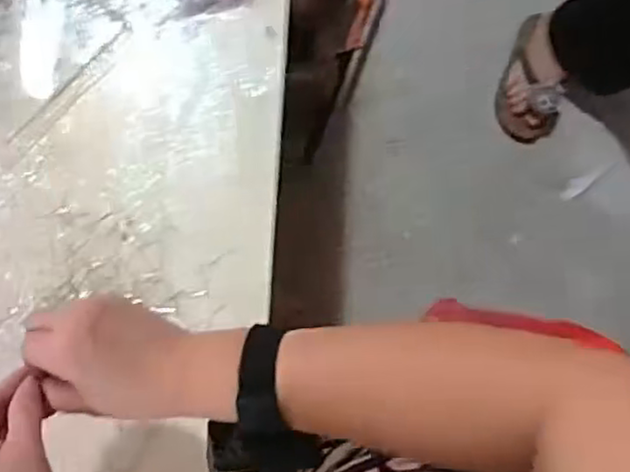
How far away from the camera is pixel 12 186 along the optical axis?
1.925ft

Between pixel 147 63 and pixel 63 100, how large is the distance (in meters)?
0.086

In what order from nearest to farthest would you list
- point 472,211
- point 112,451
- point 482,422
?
point 482,422, point 112,451, point 472,211

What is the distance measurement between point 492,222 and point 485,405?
1.171 m

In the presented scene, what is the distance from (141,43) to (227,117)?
0.110 metres

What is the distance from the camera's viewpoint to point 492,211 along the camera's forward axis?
1473 millimetres

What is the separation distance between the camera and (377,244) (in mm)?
1342

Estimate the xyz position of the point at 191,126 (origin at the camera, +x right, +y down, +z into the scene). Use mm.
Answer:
(-117, -100, 620)

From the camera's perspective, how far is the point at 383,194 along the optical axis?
1371 mm

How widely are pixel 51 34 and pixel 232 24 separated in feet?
0.561

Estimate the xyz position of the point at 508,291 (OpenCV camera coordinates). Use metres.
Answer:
(0.353, 0.110, 1.404)

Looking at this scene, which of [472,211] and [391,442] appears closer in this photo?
[391,442]

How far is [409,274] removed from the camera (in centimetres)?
136.6

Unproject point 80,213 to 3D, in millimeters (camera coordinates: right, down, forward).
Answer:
(-215, -20, 591)

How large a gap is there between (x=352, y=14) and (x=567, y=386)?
1.109 metres

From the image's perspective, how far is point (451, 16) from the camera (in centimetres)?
141.2

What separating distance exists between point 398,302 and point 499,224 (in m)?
0.293

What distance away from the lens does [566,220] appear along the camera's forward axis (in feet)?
4.779

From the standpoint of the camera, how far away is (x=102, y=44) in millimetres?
622

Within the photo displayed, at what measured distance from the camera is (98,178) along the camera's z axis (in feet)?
1.962

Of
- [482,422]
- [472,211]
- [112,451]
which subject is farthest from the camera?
[472,211]

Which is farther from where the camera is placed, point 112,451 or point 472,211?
point 472,211
